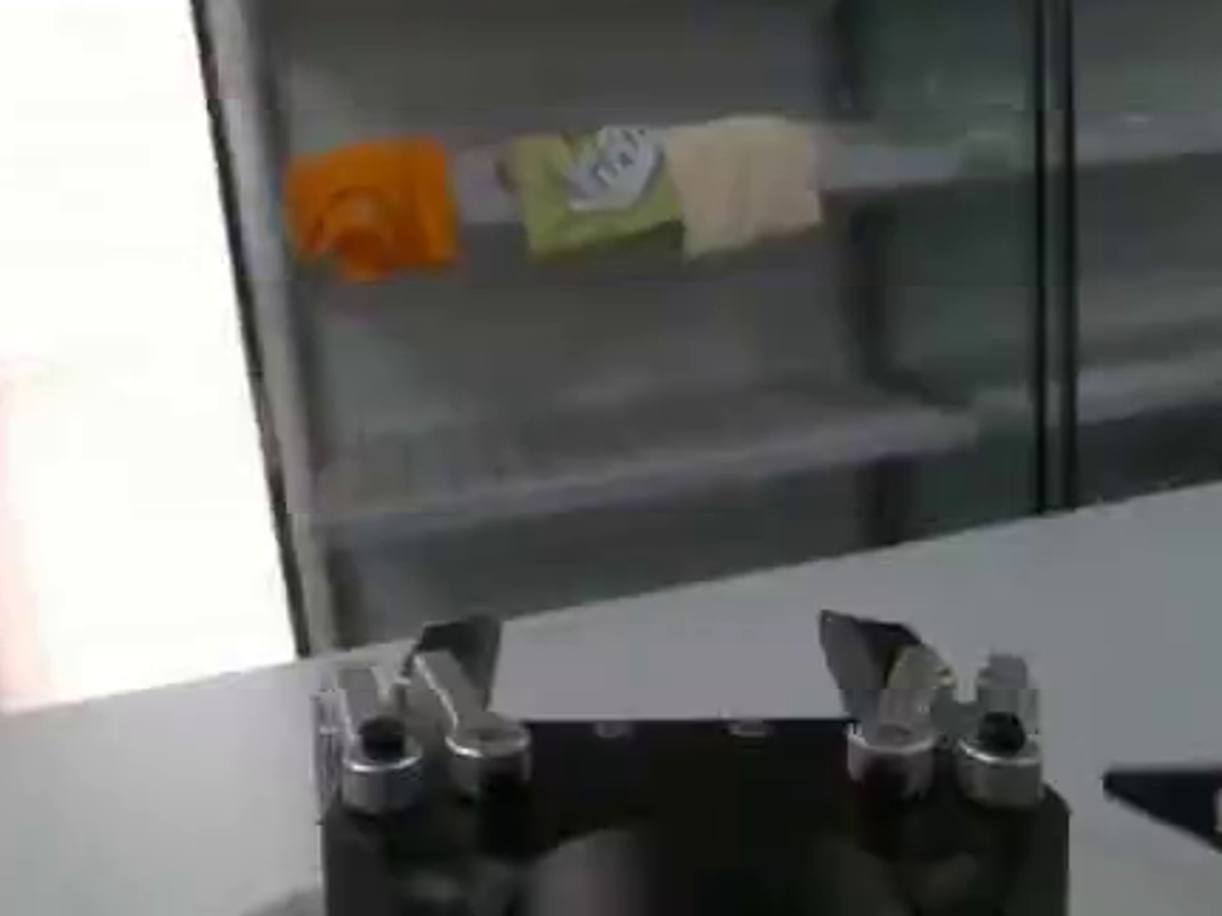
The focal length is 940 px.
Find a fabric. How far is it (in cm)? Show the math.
Location: (367, 197)
Edges: (291, 224), (450, 198)
Size in the image = sqrt((450 - 291)^2 + (224 - 198)^2) = 161 px
Actual size ≈ 18.1 cm
Depth = focal length * actual size / size in the image = 940 * 18.1 / 161 = 105.7 cm
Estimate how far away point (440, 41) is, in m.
1.431
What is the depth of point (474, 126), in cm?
146.7
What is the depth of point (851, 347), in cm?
161.4
